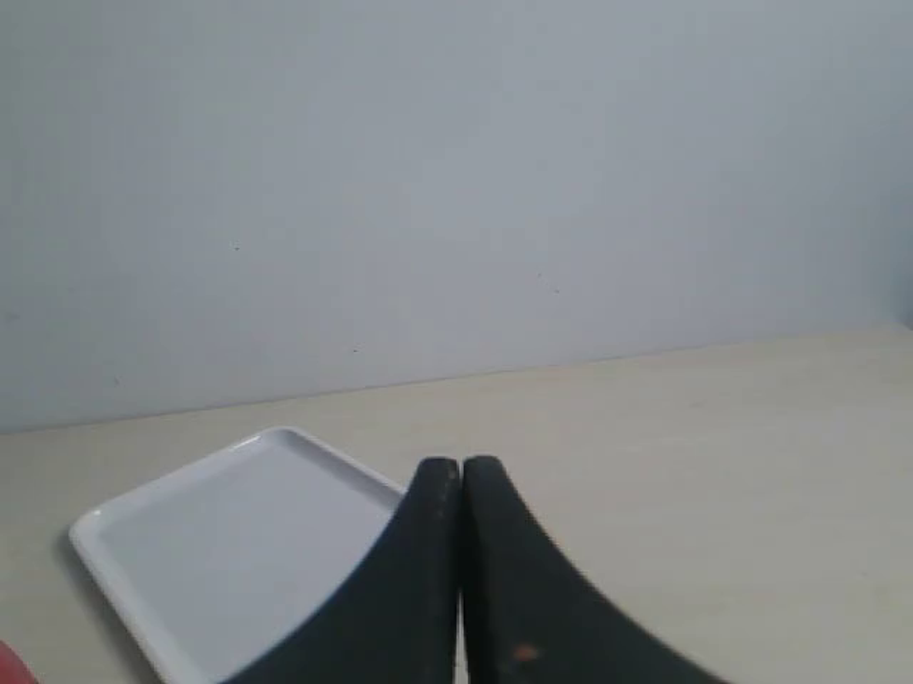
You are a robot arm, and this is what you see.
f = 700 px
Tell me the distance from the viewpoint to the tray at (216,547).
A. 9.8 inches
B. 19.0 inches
B
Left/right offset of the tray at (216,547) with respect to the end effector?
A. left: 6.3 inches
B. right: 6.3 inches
A
